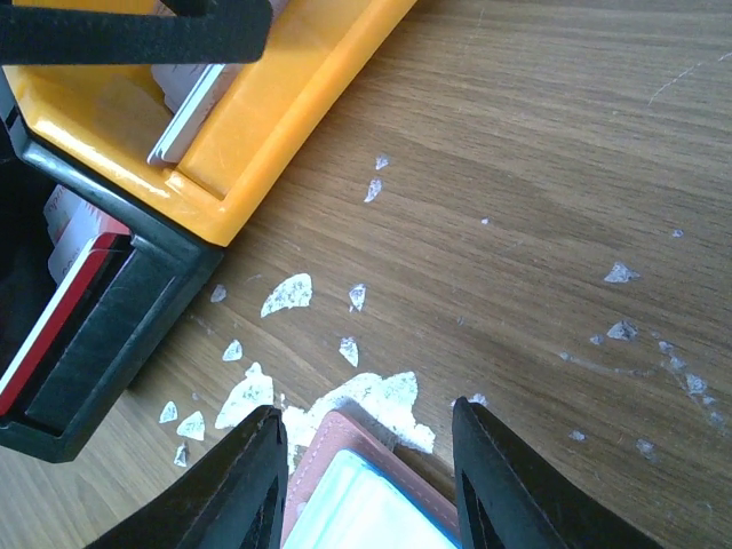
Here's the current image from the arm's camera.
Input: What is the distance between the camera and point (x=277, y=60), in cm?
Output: The camera is 14.4 cm from point (x=277, y=60).
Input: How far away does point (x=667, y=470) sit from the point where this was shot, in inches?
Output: About 4.2 in from the camera.
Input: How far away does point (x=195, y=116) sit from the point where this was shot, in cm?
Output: Approximately 14.6 cm.
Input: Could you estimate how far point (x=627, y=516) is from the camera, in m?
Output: Estimated at 0.109 m.
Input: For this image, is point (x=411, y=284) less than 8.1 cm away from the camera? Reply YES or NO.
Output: NO
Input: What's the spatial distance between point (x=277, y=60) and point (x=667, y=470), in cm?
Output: Straight line: 15.9 cm.
